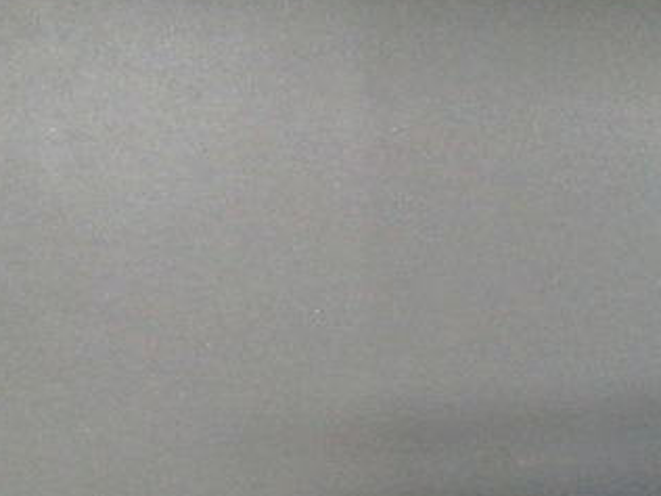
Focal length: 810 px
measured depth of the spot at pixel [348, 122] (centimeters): 57.2
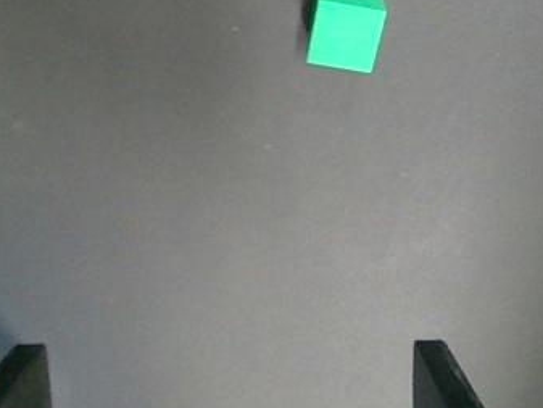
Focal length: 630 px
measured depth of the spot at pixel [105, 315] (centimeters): 49.9
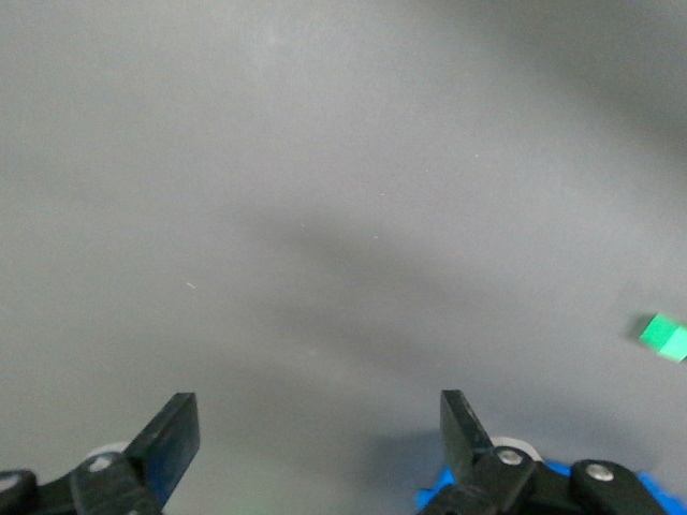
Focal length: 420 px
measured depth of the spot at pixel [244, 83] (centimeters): 40.0
